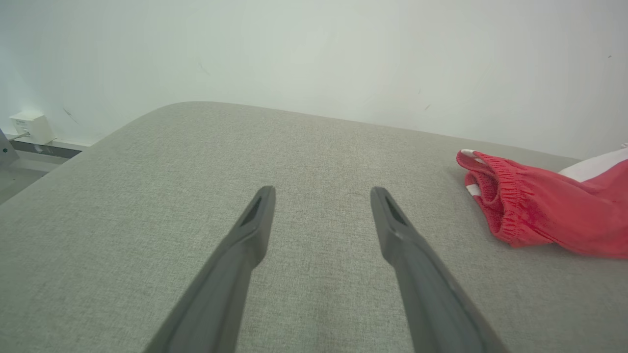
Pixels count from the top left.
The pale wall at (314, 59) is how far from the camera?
563 millimetres

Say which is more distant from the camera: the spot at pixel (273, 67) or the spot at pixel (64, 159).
The spot at pixel (64, 159)

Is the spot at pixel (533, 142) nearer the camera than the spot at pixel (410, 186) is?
No

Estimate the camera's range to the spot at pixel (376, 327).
162 millimetres

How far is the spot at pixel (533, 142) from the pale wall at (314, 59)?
632 millimetres

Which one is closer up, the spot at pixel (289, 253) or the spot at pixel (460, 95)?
The spot at pixel (289, 253)

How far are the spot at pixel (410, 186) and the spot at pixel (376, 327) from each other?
161 millimetres

